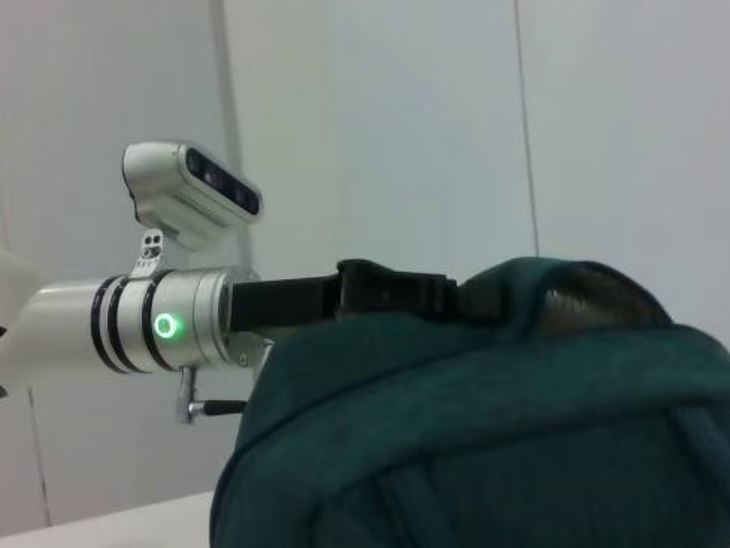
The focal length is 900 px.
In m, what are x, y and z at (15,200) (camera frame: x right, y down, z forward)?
(-0.497, -0.104, 1.293)

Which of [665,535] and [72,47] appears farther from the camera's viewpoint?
[72,47]

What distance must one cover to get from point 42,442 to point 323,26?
2.534 feet

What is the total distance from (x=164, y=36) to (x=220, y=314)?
0.982 metres

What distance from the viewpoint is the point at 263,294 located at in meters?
0.449

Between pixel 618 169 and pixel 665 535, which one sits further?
pixel 618 169

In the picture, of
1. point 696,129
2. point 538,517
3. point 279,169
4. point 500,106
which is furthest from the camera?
point 279,169

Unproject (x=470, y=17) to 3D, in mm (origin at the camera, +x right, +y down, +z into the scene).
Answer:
(93, -225, 802)

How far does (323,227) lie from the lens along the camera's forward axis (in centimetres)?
113.3

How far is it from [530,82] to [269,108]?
567mm

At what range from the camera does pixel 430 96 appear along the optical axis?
2.870 feet

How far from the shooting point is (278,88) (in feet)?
3.947

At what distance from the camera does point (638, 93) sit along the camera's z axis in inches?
25.09

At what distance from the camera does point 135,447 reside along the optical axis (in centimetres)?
143.1

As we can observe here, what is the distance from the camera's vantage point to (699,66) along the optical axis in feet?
1.927

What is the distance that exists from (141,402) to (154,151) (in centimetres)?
100.8

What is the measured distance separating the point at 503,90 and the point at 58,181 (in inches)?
30.52

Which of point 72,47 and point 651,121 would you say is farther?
point 72,47

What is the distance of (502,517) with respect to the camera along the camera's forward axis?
328mm

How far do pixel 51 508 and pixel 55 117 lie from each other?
0.594 meters

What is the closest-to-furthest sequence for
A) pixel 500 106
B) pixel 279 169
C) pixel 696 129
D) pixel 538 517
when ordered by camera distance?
pixel 538 517, pixel 696 129, pixel 500 106, pixel 279 169

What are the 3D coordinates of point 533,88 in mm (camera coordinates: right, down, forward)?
(136, -150, 738)

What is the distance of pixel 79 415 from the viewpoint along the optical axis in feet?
4.572
